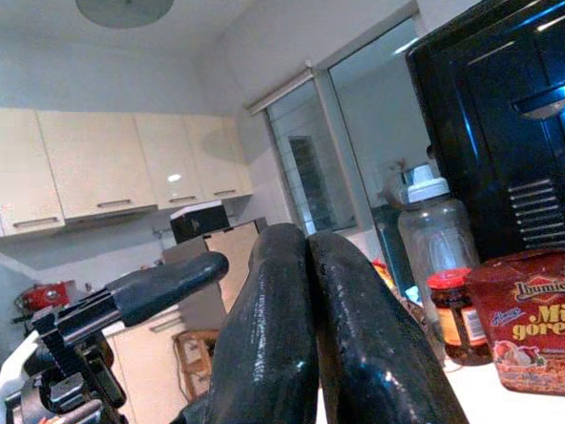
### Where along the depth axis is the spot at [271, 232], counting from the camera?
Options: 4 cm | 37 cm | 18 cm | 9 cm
9 cm

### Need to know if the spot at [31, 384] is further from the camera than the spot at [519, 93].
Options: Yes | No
No

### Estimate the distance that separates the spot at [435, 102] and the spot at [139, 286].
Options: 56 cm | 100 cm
56 cm

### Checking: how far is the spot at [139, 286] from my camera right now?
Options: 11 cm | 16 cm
16 cm

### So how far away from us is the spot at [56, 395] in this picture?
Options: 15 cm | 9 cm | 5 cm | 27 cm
15 cm

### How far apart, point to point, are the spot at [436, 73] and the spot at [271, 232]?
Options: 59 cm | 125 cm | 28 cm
59 cm

